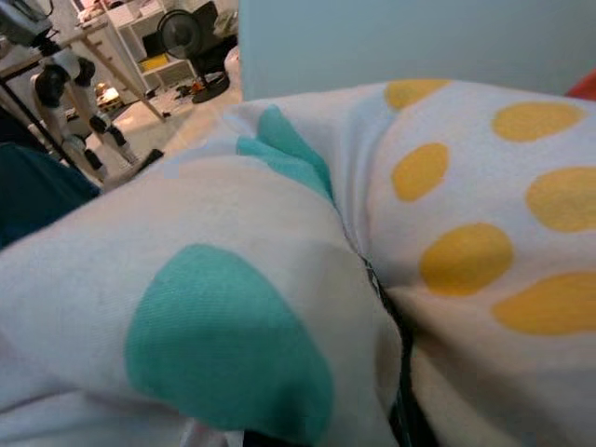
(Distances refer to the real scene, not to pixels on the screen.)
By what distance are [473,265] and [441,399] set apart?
26 mm

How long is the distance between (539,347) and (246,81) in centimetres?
33.8

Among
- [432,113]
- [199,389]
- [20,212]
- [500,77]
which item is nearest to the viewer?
[199,389]

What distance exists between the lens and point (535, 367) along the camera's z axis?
64 millimetres

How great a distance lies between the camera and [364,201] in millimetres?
93

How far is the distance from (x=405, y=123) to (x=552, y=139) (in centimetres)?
3.0

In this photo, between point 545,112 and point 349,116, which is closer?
point 545,112

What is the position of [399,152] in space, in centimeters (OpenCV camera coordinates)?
(2.2, -1.6, 8.4)

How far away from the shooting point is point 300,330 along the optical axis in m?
0.06

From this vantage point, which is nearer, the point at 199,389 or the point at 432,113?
the point at 199,389

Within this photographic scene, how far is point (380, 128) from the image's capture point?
94 millimetres

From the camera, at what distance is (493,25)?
11.92 inches

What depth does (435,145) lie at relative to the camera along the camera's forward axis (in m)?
0.08

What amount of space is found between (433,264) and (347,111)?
0.05 m

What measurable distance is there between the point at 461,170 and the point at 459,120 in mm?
12

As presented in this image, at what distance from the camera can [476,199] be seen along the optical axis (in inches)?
2.71

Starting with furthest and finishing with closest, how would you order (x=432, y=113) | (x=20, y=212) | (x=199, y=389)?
1. (x=20, y=212)
2. (x=432, y=113)
3. (x=199, y=389)

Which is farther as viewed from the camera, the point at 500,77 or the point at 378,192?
the point at 500,77

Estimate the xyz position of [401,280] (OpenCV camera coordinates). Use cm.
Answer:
(2.1, 1.2, 8.0)

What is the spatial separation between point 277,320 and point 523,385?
0.04 m

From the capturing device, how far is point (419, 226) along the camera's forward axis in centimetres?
7.6

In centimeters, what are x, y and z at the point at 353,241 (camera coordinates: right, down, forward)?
(1.3, 0.4, 9.4)

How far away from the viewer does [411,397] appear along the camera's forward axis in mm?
73
